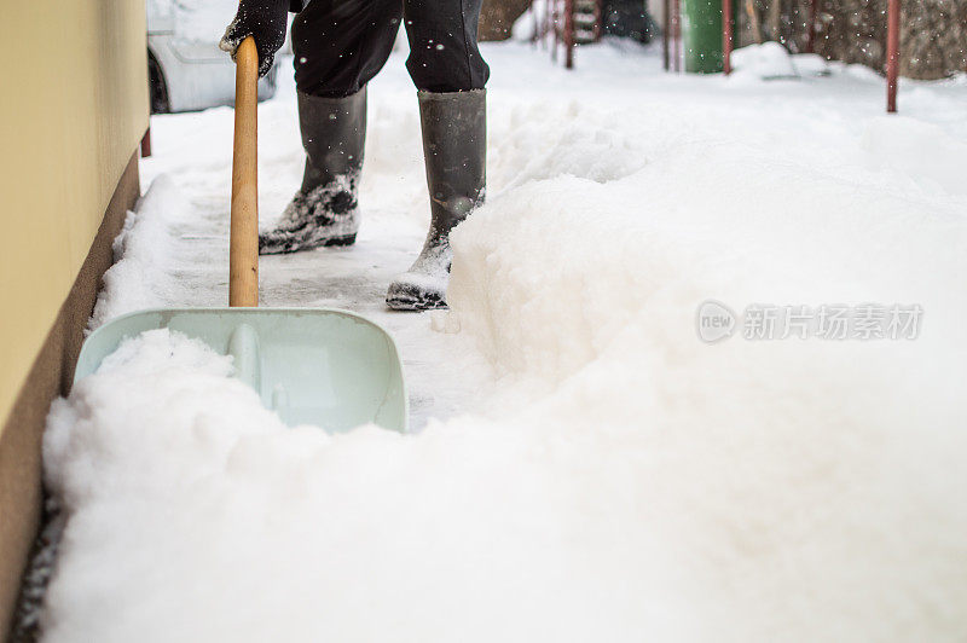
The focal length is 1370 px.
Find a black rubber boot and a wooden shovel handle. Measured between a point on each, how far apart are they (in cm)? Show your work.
Black rubber boot: pixel (446, 191), depth ≈ 253.3 cm
Wooden shovel handle: pixel (245, 181), depth ≈ 212.0 cm
Gap across the image ≈ 30.0 cm
Depth gap = 253.3 − 212.0 = 41.3 cm
Total distance = √(gap across the image² + depth gap²) = √(30.0² + 41.3²) = 51.0 cm
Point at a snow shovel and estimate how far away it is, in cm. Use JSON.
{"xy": [277, 339], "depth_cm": 188.7}
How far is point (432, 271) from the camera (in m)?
2.47
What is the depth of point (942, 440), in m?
1.40
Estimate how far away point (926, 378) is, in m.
1.44
